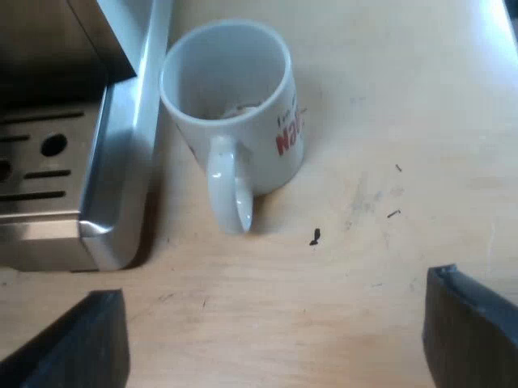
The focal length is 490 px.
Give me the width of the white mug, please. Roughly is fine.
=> 7 cm.
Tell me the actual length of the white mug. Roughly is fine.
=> 12 cm.
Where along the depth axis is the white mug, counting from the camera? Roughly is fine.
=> 36 cm.
